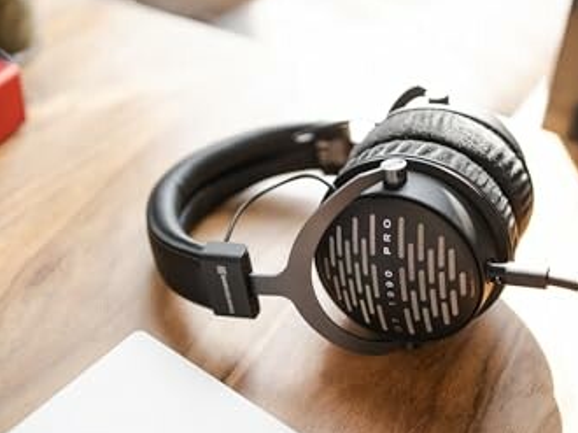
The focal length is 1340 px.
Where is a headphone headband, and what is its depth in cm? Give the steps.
Location: (216, 186)
Endpoints: (165, 281), (303, 123)
Size in pixels = √((303 − 165)² + (281 − 123)²) = 210 px
Real size ≈ 11.8 cm
Depth = focal length × real size ÷ size in pixels = 1340 × 11.8 ÷ 210 = 75.3 cm
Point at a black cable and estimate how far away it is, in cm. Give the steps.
Location: (267, 191)
Endpoints: (225, 232), (314, 174)
Size in pixels = √((314 − 225)² + (232 − 174)²) = 106 px
Real size ≈ 5.9 cm
Depth = focal length × real size ÷ size in pixels = 1340 × 5.9 ÷ 106 = 74.6 cm
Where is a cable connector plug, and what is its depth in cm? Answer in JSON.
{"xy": [528, 276], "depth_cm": 64.5}
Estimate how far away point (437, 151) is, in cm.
65.4
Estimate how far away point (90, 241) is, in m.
0.766
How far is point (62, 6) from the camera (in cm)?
97.8
